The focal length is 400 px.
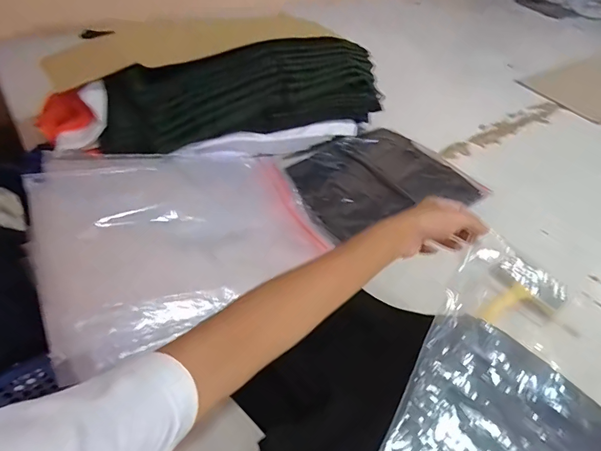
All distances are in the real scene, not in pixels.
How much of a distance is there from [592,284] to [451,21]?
193.1cm

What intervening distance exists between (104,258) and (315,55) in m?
0.564

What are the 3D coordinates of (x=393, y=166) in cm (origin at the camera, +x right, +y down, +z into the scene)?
(19.8, -12.5, 86.3)

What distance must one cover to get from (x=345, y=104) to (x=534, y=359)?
2.044 ft

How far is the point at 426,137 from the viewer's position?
111.0 cm

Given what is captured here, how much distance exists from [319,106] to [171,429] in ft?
2.320

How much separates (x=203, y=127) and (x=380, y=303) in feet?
1.420

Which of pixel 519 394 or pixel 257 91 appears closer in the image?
pixel 519 394

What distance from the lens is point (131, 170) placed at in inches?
25.64

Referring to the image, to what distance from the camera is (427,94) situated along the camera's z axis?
1234 mm

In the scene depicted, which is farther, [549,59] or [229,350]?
[549,59]

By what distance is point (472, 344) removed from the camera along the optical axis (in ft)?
1.385

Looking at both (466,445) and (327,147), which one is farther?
(327,147)

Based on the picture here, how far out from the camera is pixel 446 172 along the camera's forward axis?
85.3cm

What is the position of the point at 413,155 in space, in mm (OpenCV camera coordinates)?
(248, -154, 890)

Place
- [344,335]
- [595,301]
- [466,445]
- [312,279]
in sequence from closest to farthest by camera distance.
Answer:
[312,279] < [466,445] < [344,335] < [595,301]

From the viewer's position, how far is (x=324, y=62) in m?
0.825

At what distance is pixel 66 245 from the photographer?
1.890 ft

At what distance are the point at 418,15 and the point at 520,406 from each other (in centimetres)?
221.1

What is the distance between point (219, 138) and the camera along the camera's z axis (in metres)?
0.746

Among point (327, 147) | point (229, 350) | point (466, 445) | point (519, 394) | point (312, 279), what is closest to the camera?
point (229, 350)

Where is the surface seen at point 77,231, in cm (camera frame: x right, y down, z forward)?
(-31.7, 0.9, 57.6)

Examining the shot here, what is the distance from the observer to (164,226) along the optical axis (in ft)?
1.945
